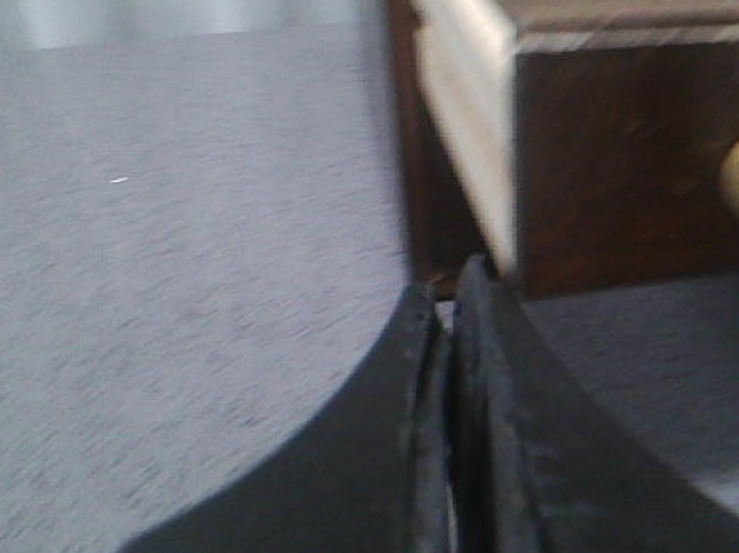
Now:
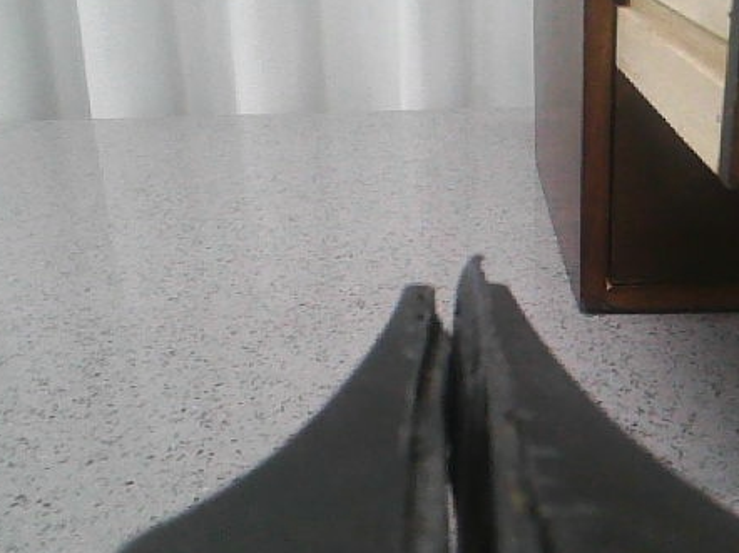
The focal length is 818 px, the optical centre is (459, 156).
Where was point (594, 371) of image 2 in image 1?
hidden
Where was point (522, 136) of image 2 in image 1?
[350, 61]
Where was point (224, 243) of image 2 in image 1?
[40, 244]
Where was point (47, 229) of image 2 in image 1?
out of view
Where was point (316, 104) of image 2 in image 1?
[126, 31]
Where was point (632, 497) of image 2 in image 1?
on the gripper
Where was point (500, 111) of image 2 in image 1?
[327, 25]
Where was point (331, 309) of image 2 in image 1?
[164, 325]
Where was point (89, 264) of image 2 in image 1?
out of view
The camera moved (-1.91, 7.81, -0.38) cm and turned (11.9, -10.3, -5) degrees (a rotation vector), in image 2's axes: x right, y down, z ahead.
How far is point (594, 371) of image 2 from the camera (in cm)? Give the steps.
Same point in image 1: hidden, so can't triangulate
Estimated depth ≈ 32.6 cm
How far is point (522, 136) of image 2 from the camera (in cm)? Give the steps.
Same point in image 1: (350, 61)
Lens distortion: small
Without the rotation = (350, 61) rotated by (-11.9, 10.3, 5) degrees = (499, 229)
Shift in y = 229 - 136 = 93 px
Pixels from centre = 229 - 156 = 73 px
Depth = (focal length × move down - pixels from centre × move ahead) / shift = (818 × 7.81 - 73 × (-0.38)) / 93 = (6388.58 - (-27.74)) / 93 = 6416.32 / 93 = 69.0 cm
